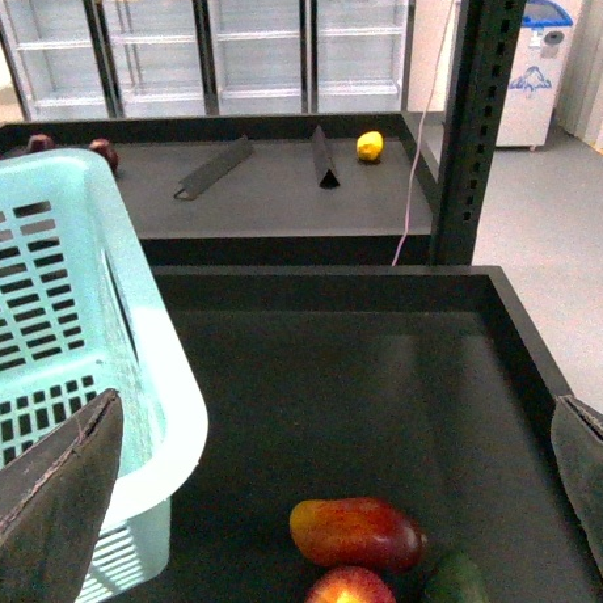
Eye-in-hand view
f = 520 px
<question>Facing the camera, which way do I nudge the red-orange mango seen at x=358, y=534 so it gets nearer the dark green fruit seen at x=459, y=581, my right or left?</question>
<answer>left</answer>
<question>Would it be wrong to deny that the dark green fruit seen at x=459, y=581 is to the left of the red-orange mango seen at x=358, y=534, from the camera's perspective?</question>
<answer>no</answer>
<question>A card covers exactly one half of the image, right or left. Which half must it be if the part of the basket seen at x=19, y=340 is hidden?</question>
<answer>left</answer>
